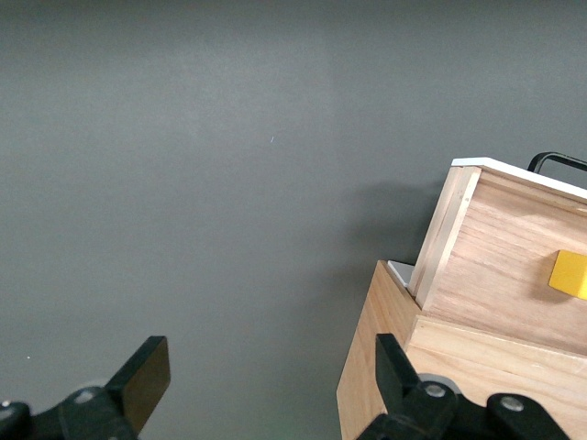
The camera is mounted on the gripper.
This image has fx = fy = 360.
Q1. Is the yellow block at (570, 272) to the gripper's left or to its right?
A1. right

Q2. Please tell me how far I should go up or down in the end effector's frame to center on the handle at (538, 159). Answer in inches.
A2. up 4.5

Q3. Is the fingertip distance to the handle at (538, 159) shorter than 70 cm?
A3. yes

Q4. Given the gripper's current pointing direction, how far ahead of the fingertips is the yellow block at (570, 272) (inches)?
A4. 10.3

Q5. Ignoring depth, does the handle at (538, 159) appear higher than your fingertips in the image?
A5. yes

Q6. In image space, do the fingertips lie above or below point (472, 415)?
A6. above

